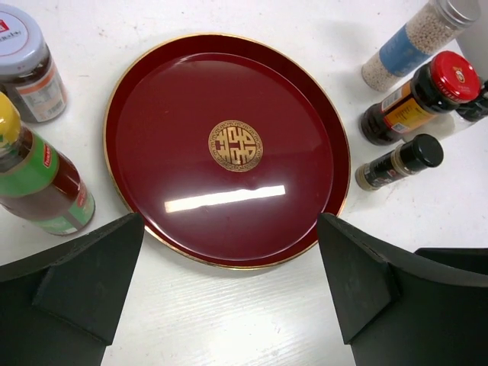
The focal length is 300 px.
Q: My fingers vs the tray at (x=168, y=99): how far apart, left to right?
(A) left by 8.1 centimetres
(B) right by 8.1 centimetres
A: (A) left by 8.1 centimetres
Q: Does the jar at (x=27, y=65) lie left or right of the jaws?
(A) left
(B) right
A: (A) left
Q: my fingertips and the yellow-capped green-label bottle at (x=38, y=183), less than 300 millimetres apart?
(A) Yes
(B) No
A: (A) Yes
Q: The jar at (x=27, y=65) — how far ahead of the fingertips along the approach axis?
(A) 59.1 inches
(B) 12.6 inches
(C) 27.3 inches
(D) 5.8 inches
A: (D) 5.8 inches
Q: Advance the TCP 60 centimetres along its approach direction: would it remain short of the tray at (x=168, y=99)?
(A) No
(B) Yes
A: (A) No
